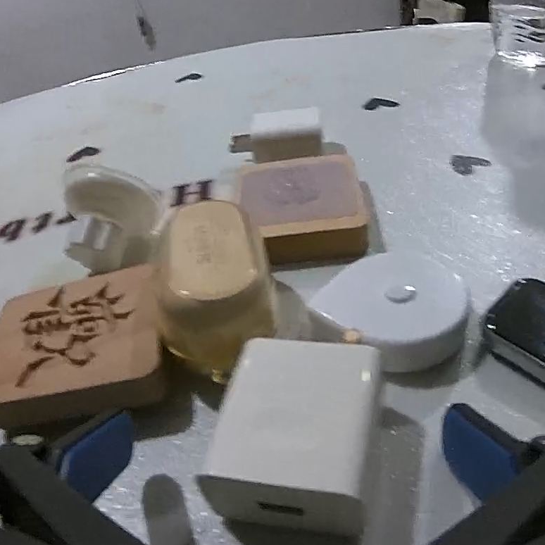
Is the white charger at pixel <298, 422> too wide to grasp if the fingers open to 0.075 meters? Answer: no
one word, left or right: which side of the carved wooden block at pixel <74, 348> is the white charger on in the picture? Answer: right
